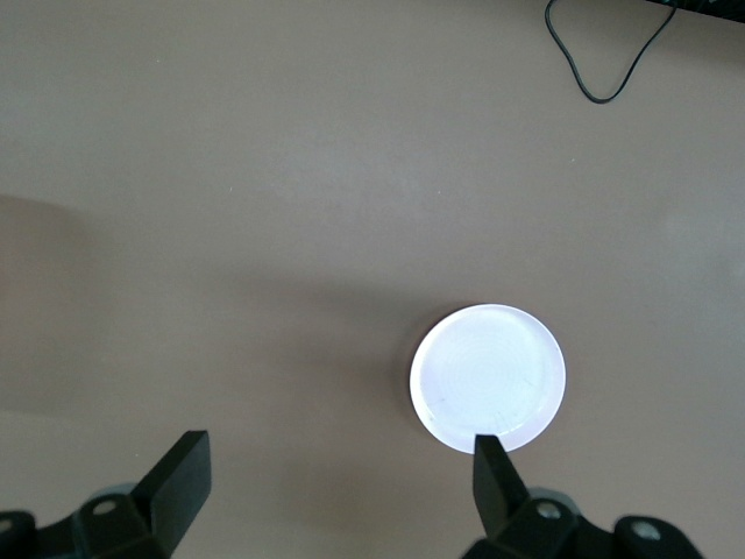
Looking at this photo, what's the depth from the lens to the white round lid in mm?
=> 547 millimeters
